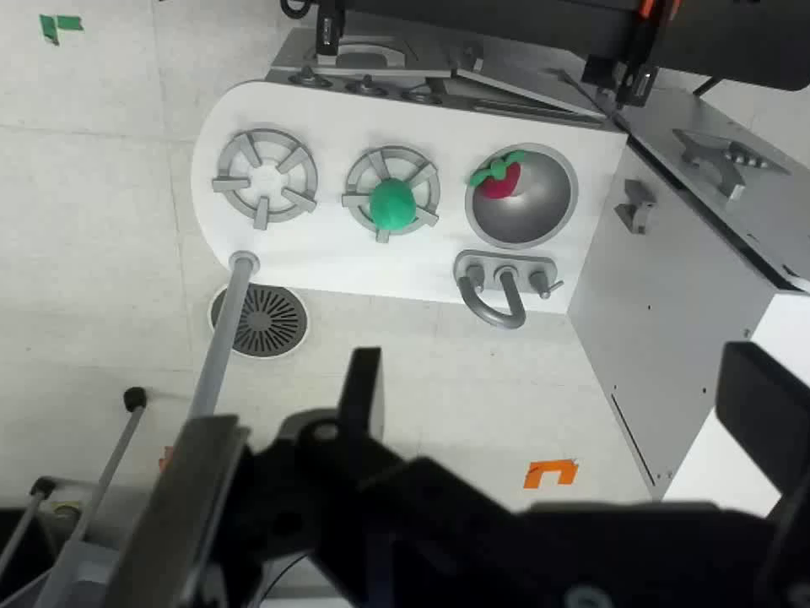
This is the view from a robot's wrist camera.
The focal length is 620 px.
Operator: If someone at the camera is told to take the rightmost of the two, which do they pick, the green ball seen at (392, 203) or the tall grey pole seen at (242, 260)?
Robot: The green ball.
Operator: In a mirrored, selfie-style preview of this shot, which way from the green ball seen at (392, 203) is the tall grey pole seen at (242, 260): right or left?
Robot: Right.
